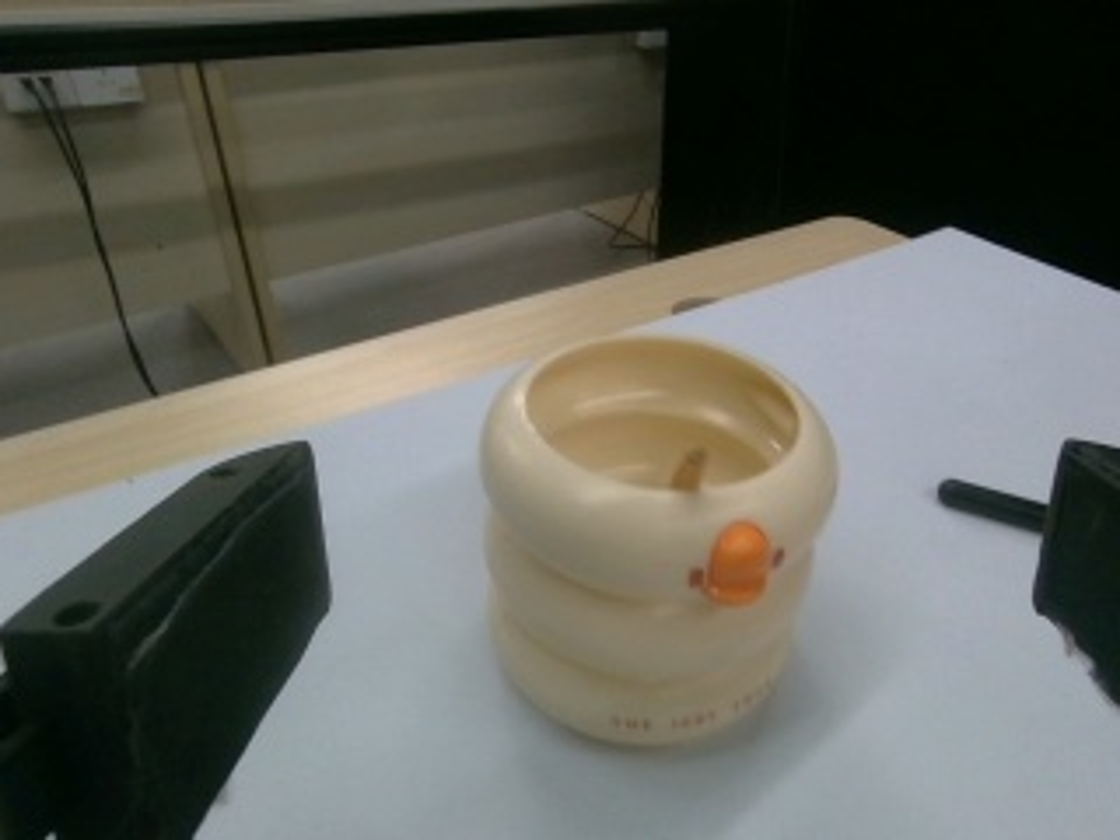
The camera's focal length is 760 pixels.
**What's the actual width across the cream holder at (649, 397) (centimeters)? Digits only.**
9.1

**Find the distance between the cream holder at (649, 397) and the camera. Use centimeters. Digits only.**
25.7

